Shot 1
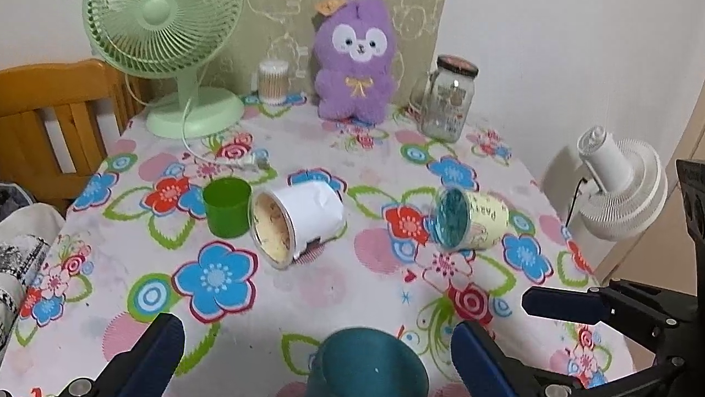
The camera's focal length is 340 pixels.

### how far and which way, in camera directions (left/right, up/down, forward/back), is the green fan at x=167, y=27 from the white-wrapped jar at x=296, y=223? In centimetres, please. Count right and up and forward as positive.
-16.1, 23.4, 4.0

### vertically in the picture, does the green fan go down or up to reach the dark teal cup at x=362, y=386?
down

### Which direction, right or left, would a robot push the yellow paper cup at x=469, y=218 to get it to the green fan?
left

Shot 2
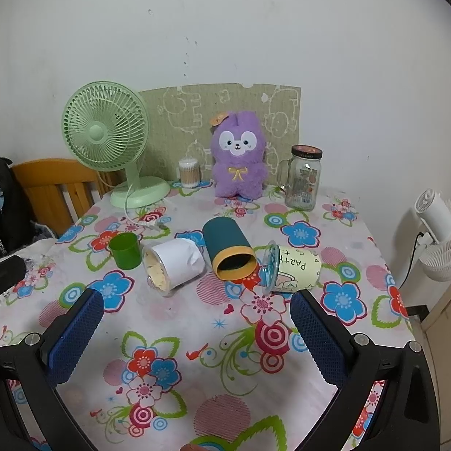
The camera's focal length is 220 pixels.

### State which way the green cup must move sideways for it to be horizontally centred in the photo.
right

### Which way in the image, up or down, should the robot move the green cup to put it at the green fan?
up

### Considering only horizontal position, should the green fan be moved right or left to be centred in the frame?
right

